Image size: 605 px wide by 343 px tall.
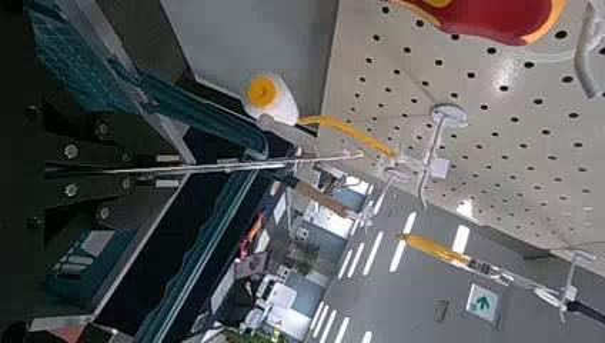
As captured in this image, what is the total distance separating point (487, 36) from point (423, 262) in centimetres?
434.5

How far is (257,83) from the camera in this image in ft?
0.887

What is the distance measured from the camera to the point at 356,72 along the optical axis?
321 mm

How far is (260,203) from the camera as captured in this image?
5.201 ft

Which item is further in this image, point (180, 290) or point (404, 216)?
point (404, 216)

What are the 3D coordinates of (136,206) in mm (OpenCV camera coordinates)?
(-70, 13, 128)

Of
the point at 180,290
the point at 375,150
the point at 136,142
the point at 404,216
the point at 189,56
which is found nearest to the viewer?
the point at 136,142

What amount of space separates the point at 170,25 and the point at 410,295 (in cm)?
418.7

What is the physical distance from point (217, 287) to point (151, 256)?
1.103 ft

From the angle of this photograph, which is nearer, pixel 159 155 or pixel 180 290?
pixel 159 155

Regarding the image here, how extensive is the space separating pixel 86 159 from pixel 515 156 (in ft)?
1.211

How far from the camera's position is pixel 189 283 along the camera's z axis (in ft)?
0.635

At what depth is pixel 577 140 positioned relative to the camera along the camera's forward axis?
27.2 centimetres

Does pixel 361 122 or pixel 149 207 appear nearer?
pixel 149 207

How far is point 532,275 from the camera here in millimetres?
2440

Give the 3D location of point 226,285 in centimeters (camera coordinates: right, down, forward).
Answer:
(-41.3, 58.1, 163.0)

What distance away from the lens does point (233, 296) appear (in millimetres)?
2330

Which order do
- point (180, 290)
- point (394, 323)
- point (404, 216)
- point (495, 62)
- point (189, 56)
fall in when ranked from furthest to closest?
point (404, 216) → point (394, 323) → point (189, 56) → point (495, 62) → point (180, 290)

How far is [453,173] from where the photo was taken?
407 mm

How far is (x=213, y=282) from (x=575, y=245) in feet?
4.300

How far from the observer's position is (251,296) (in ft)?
8.357

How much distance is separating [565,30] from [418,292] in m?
4.096

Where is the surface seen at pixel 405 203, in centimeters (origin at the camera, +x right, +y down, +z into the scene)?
(147.8, 41.5, 451.2)
